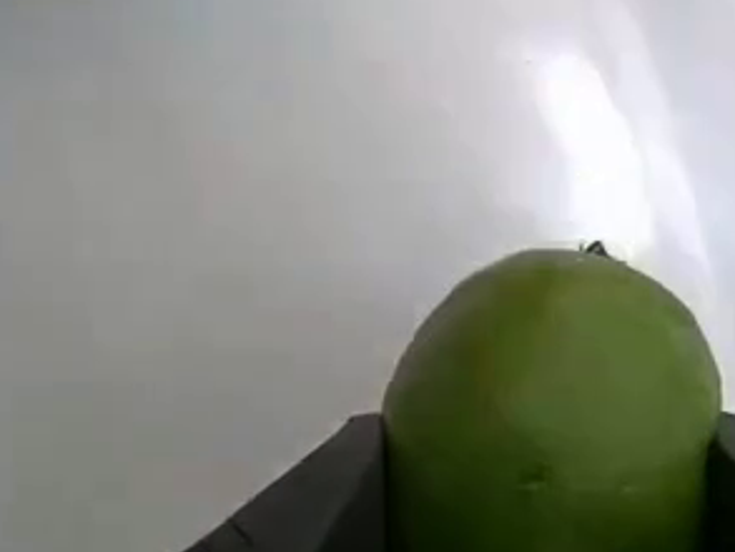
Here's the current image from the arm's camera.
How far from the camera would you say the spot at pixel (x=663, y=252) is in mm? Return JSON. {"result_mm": 208}
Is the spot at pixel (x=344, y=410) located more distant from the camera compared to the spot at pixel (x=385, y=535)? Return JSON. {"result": true}
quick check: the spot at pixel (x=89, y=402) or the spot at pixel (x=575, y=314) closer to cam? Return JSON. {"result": "spot at pixel (x=575, y=314)"}
